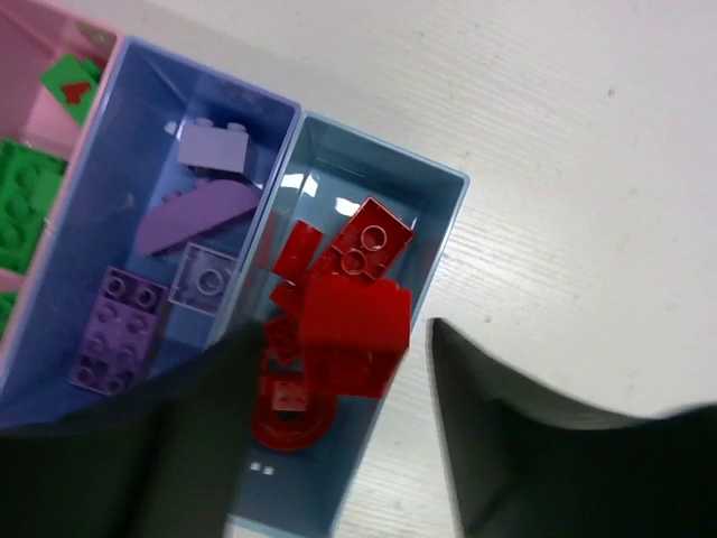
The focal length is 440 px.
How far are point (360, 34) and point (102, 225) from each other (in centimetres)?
17.0

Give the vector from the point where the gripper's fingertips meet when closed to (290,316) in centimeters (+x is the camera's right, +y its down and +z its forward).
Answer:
(-2.7, 0.2, 5.8)

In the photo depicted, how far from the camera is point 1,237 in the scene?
0.739 ft

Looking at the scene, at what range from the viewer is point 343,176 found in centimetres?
24.3

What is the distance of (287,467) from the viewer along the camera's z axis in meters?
0.23

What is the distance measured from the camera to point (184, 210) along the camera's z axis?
0.689ft

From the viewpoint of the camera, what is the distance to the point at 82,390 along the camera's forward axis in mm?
221

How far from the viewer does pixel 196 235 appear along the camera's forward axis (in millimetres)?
222

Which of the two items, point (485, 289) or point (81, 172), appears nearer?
point (81, 172)

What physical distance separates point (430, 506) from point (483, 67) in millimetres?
258

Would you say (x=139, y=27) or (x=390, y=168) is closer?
(x=390, y=168)

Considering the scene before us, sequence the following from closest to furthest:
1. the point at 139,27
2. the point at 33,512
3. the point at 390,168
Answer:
1. the point at 33,512
2. the point at 390,168
3. the point at 139,27

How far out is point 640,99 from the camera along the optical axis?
26.1 cm

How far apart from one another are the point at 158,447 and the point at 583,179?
26.4 centimetres

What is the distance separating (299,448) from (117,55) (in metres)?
0.20

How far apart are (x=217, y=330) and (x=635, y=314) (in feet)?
0.79

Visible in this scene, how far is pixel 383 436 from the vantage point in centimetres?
25.6

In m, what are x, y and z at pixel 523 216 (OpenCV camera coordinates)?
(0.095, -0.032, 0.258)

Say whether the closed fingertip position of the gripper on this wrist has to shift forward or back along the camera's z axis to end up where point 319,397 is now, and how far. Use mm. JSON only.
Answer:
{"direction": "forward", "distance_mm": 89}

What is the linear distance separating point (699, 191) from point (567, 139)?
8.9 cm

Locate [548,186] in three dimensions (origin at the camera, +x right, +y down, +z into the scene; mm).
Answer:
(110, -50, 259)

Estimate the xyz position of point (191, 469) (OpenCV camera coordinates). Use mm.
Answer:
(-32, 38, 84)

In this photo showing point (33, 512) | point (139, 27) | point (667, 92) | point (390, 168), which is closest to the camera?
point (33, 512)

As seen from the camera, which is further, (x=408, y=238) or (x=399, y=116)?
(x=399, y=116)

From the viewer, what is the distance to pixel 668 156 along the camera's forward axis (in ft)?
0.86

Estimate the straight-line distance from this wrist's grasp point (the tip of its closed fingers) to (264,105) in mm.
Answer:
103

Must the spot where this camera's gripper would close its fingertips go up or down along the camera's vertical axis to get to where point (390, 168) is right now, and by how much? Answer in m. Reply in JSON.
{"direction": "up", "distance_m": 0.067}
